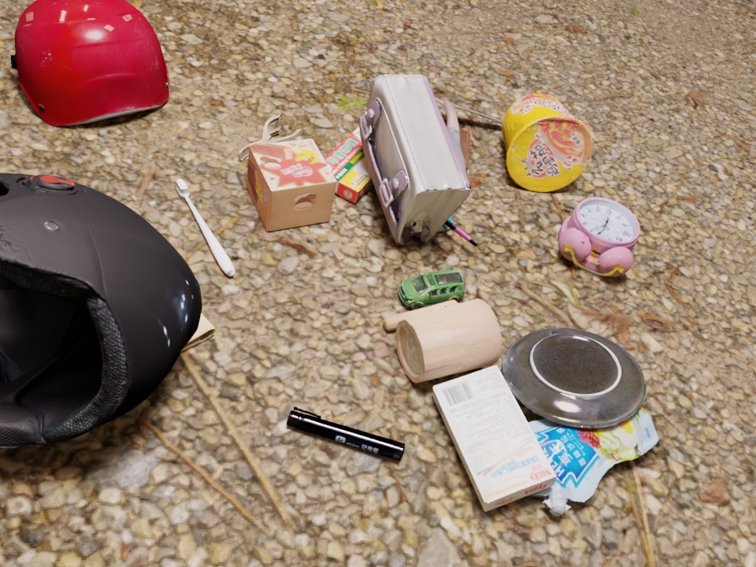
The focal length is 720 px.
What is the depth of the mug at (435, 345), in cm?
88.6
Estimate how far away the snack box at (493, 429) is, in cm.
81.5
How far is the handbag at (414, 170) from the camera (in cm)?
100.4
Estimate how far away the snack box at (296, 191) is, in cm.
99.0
